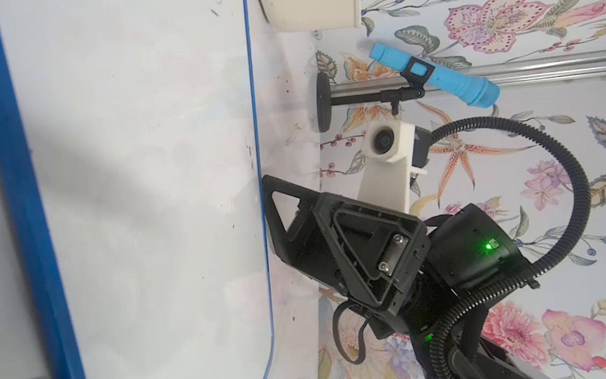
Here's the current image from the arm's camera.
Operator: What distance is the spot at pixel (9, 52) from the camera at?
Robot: 68 mm
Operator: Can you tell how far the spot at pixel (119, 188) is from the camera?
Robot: 107 mm
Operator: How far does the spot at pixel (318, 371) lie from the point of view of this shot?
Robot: 694 mm
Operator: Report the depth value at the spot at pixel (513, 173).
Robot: 825 mm
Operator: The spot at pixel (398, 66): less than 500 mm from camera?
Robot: No
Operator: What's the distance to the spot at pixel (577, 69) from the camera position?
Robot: 838 mm
